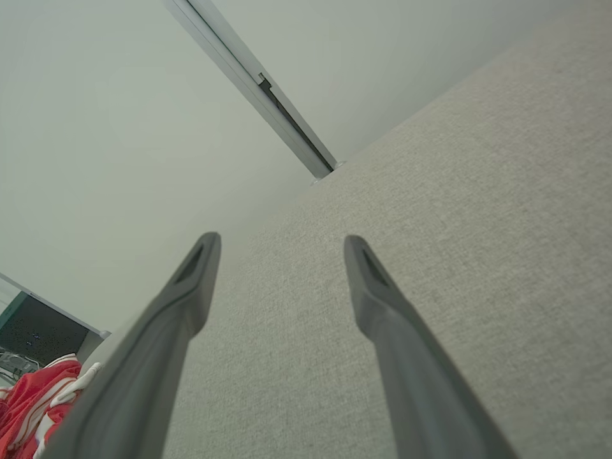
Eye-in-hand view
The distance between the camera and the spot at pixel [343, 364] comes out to 208 mm.
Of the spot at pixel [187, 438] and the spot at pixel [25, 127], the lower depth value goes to the spot at pixel [187, 438].
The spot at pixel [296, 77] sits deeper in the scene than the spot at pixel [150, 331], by 542 mm.
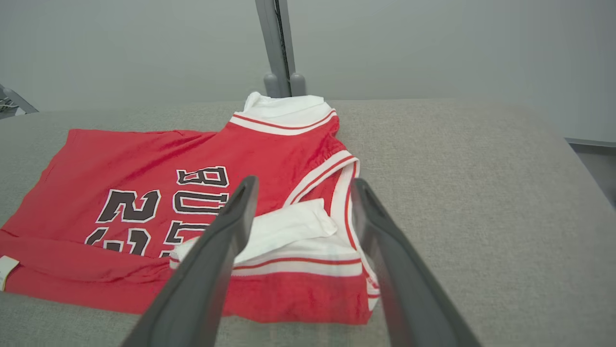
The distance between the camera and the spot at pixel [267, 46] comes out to 550 mm.
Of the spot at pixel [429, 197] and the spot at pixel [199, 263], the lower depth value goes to the spot at pixel [199, 263].
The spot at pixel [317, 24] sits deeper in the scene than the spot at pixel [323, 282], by 310 mm.
